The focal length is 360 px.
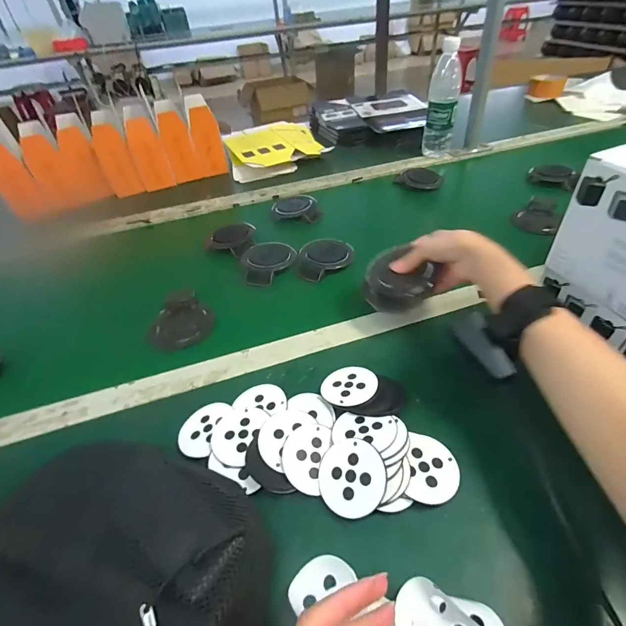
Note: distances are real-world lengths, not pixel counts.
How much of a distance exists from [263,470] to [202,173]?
0.70 m

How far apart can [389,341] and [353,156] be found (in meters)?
0.64

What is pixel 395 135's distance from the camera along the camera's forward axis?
0.86 meters

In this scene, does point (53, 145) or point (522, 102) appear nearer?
point (53, 145)

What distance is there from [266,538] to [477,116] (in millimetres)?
888

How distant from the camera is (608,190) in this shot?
0.28 metres

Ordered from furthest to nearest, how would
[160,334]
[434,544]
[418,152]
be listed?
[418,152]
[160,334]
[434,544]

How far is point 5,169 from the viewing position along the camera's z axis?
68.6cm

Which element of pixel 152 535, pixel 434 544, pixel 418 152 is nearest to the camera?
pixel 152 535

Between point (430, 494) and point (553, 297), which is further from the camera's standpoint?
point (553, 297)

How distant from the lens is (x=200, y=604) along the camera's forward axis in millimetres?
235

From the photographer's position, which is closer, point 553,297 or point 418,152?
point 553,297

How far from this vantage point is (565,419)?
0.27 m

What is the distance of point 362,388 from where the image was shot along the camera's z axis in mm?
380

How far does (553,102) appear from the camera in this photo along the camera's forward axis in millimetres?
1013

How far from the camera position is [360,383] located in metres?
0.39

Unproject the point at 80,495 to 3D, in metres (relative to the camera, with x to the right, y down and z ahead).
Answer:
(-0.181, 0.142, 0.285)

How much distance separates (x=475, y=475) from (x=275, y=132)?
88.7 cm

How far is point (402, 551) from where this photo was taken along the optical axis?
292 millimetres

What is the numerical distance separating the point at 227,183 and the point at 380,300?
60.3 centimetres

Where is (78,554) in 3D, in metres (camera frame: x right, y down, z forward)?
(-0.161, 0.166, 0.251)

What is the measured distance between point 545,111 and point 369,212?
718mm

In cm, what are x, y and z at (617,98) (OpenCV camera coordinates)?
(86.1, -60.6, 97.7)
